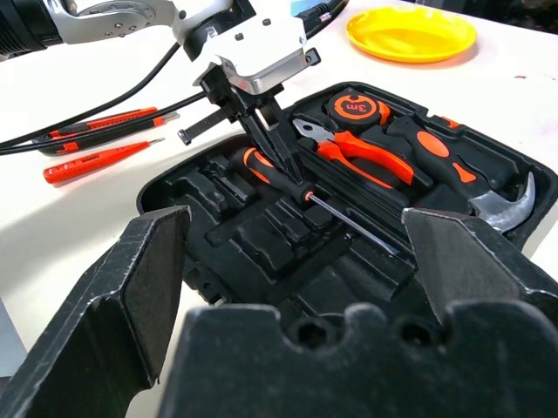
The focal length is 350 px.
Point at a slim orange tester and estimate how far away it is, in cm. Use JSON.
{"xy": [91, 163], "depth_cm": 34.7}
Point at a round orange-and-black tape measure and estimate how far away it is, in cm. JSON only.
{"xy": [356, 107], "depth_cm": 36.3}
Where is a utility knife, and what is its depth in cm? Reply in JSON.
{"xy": [105, 120], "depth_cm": 39.1}
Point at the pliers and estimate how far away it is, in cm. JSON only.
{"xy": [377, 155], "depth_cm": 31.2}
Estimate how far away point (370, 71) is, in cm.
46.4
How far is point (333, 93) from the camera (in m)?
0.391
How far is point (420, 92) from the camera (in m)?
0.420
